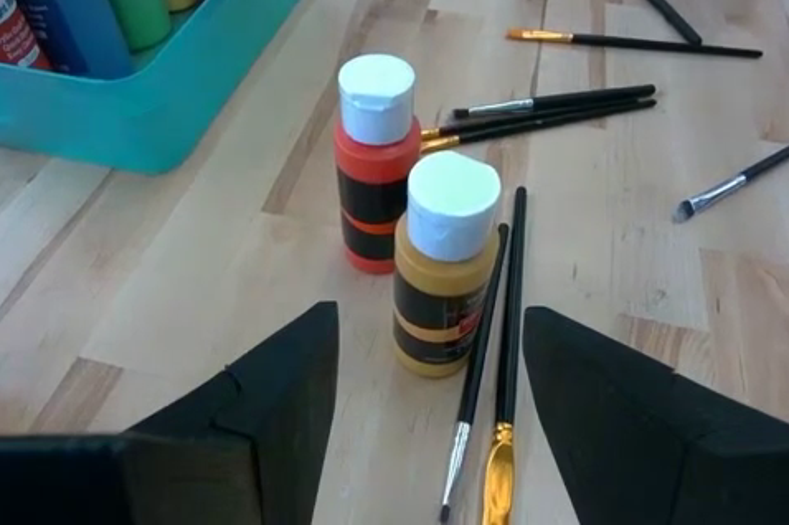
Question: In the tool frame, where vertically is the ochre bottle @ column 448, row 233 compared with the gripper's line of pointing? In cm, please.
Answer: up: 0.1

